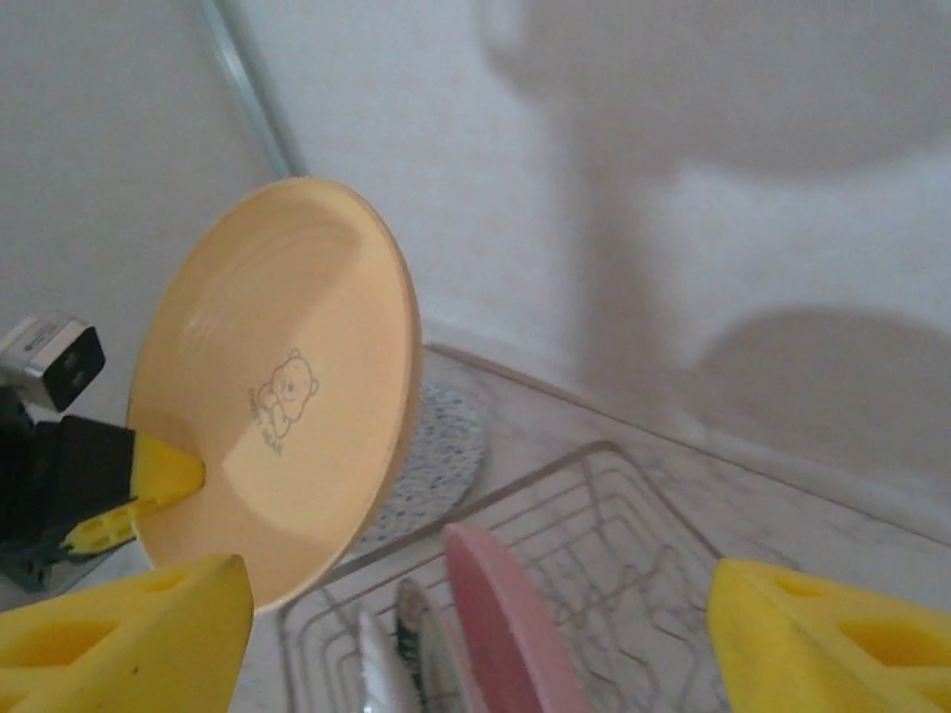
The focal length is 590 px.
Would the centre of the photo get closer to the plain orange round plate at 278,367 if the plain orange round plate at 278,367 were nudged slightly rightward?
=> yes
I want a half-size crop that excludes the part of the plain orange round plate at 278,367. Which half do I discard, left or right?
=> left
